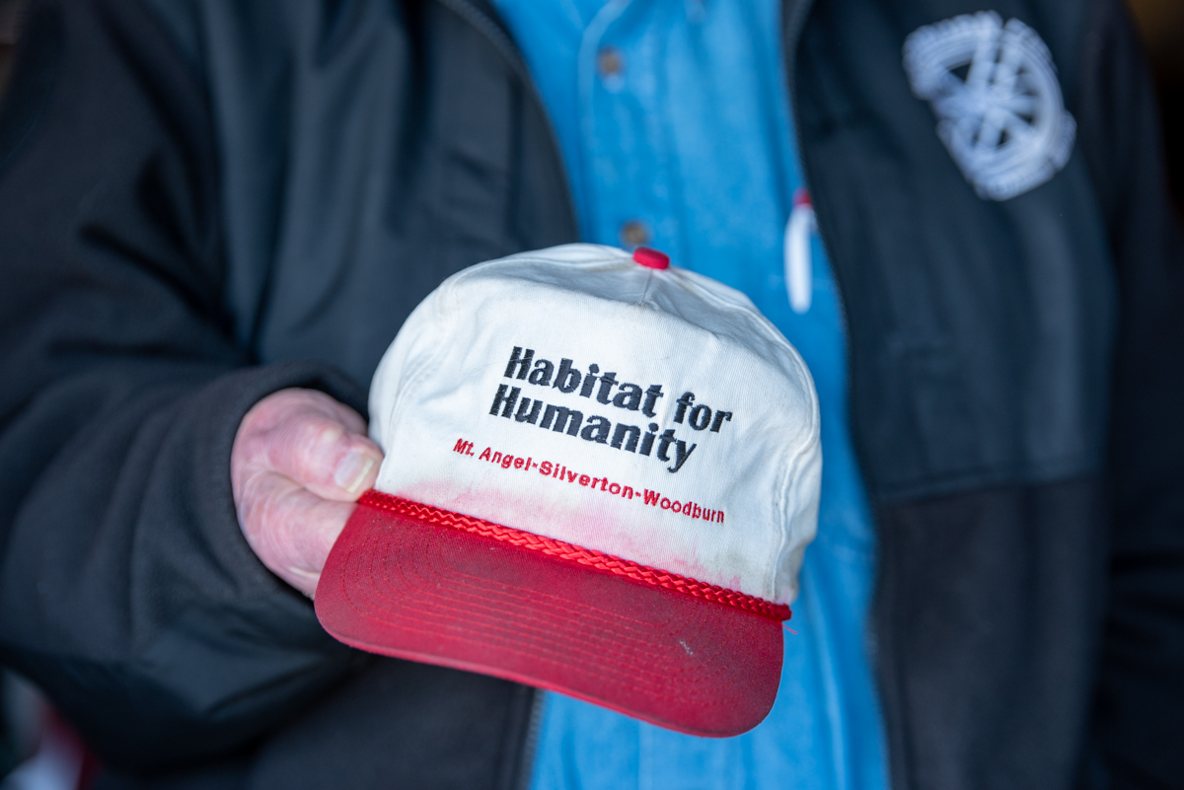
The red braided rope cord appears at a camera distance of 0.33 m.
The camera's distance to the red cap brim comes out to 0.31 m.
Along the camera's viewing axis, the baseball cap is 0.33 m out.
